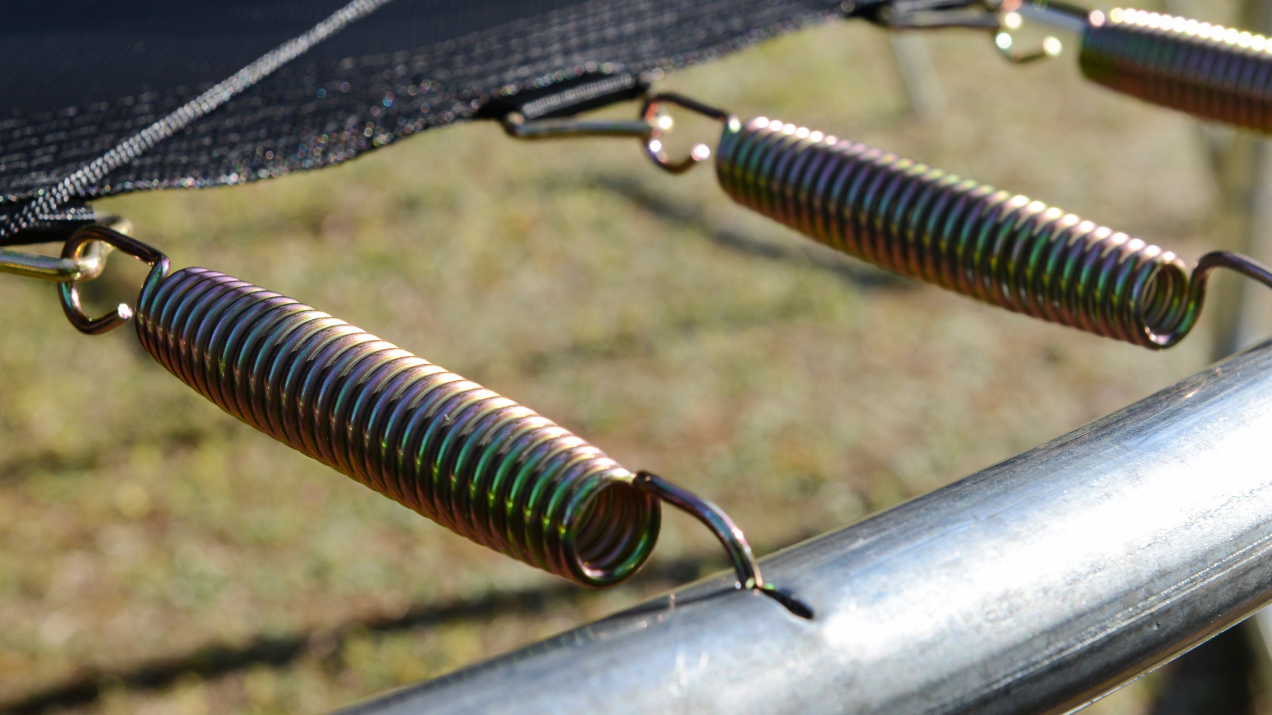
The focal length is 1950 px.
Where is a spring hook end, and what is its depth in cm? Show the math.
Location: (726, 539)
Endpoints: (643, 471), (812, 617)
Apparent size = √((812 − 643)² + (617 − 471)²) = 223 px
Real size ≈ 3.0 cm
Distance from the camera = focal length × real size / apparent size = 1950 × 3.0 / 223 = 26.2 cm
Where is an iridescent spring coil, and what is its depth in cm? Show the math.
Location: (404, 425)
Endpoints: (66, 262), (810, 613)
Apparent size = √((810 − 66)² + (613 − 262)²) = 823 px
Real size ≈ 12.6 cm
Distance from the camera = focal length × real size / apparent size = 1950 × 12.6 / 823 = 29.9 cm
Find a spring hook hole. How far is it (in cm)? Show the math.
Location: (122, 247)
Endpoints: (77, 328), (128, 236)
Apparent size = √((128 − 77)² + (328 − 236)²) = 105 px
Real size ≈ 1.9 cm
Distance from the camera = focal length × real size / apparent size = 1950 × 1.9 / 105 = 35.3 cm
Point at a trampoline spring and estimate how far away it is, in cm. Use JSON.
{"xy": [948, 225], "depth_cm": 36.6}
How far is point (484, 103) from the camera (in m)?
0.404
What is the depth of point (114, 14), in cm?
45.0
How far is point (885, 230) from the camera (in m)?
0.374
